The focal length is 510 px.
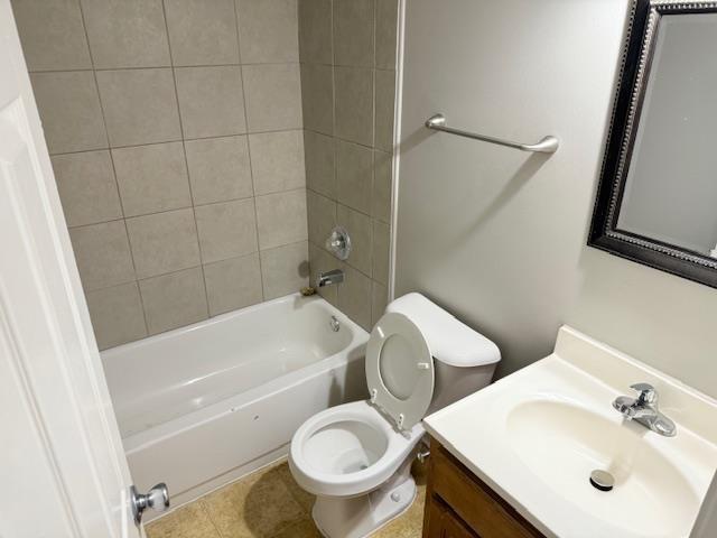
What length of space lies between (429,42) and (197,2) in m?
1.01

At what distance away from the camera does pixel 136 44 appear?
1975 mm

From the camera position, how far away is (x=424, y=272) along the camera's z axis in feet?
6.40

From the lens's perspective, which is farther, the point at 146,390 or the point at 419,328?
the point at 146,390

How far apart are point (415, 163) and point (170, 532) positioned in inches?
65.0

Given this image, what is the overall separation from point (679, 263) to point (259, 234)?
1.87 m

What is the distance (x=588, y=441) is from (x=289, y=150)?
1806mm

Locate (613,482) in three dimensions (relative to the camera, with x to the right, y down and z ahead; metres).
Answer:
(0.60, 0.50, 1.21)

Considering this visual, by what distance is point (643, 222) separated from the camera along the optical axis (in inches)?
47.4

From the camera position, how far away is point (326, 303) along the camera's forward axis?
8.82 ft

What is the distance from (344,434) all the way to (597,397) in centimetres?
97

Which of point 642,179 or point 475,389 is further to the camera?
point 475,389

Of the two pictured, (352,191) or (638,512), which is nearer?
(638,512)

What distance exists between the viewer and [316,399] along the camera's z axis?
222 cm

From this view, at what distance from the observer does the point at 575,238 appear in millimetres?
1368

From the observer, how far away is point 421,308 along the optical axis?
1844 mm

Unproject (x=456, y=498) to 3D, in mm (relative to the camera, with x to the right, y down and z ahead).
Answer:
(242, 565, 1264)

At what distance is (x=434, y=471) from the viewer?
132cm

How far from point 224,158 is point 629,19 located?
1.70 m

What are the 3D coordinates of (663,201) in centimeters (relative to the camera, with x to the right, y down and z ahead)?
(69, -15, 116)

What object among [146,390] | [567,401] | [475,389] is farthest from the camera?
[146,390]

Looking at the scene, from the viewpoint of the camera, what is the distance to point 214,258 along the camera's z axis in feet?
8.11

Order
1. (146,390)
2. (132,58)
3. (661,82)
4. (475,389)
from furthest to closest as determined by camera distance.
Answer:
(146,390) → (132,58) → (475,389) → (661,82)
